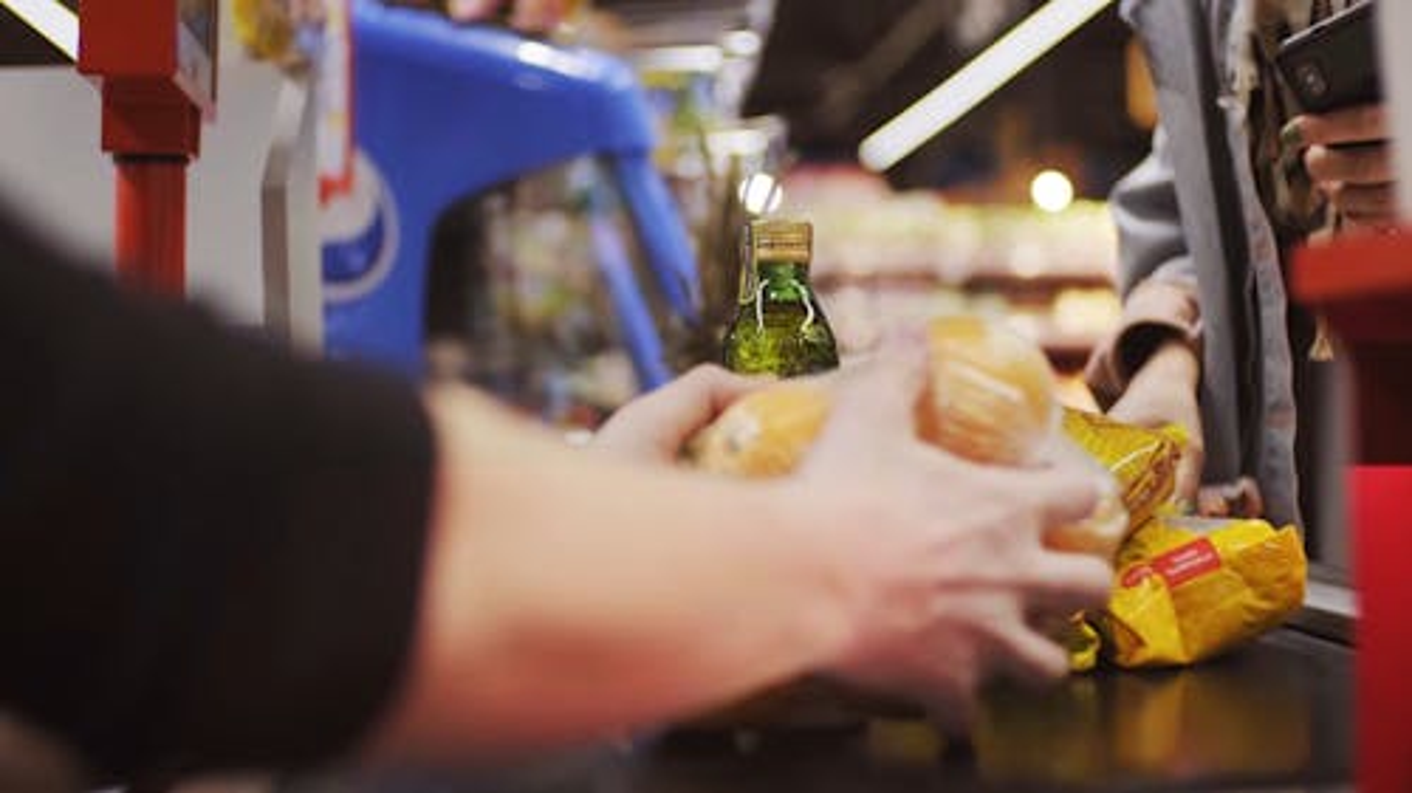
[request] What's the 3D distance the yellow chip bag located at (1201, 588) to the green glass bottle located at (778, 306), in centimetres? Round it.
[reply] 35 centimetres
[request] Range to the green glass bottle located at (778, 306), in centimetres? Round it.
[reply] 178 centimetres
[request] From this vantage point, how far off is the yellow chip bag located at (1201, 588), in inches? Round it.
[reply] 69 inches
